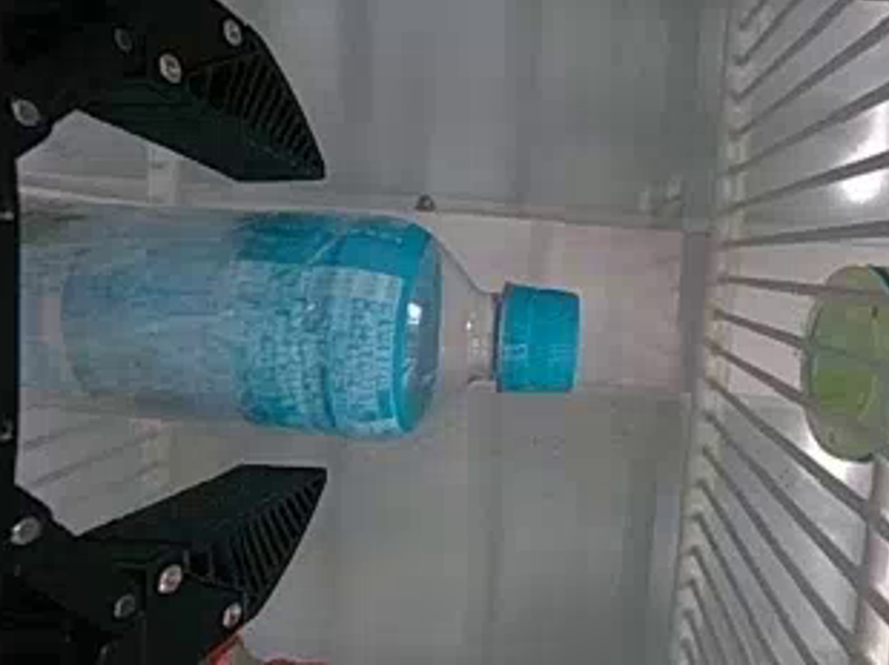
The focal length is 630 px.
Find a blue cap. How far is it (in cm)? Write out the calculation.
Location: (540, 313)
Edges: (535, 390), (542, 290)
Size in the image = sqrt((542 - 535)^2 + (390 - 290)^2) = 100 px
True size: about 2.8 cm
Depth = focal length * true size / size in the image = 630 * 2.8 / 100 = 17.6 cm
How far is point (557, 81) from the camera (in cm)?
32.5
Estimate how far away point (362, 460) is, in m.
0.348
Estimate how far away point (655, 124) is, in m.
0.326
